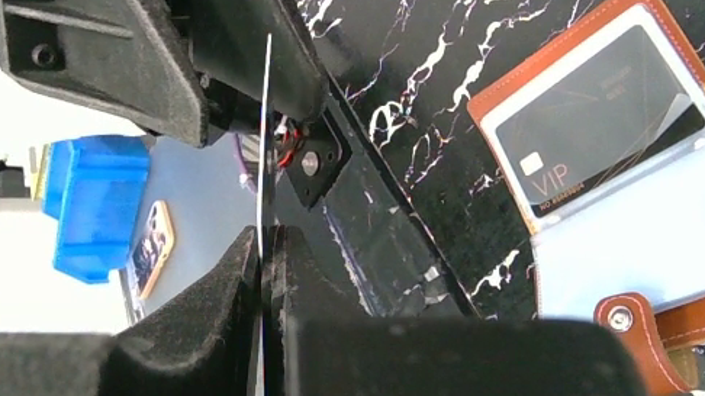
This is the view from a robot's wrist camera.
How wide is the black VIP card, for grasping purposes? Measure in millimeters. Answer in JSON. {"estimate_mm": 52}
What's the z-distance of the card holder from the camera? Measure in millimeters. Answer in JSON. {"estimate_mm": 246}
Say the depth of the black VIP card. Measure in millimeters. Answer in JSON. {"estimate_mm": 248}
How long is the black VIP card in reality? Measure in millimeters. Answer in JSON. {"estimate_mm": 83}
